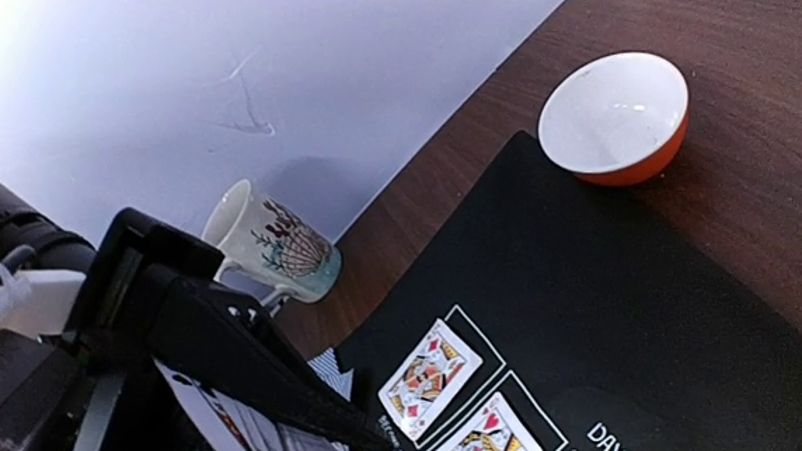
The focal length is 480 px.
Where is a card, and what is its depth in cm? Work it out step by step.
Location: (440, 363)
Endpoints: (394, 422), (460, 340)
Size in pixels = √((460 − 394)² + (422 − 340)²) = 105 px
Physical size ≈ 8.5 cm
Distance from the camera = focal length × physical size / size in pixels = 480 × 8.5 / 105 = 38.9 cm
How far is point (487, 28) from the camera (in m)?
0.55
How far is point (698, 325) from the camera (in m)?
0.25
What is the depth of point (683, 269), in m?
0.27
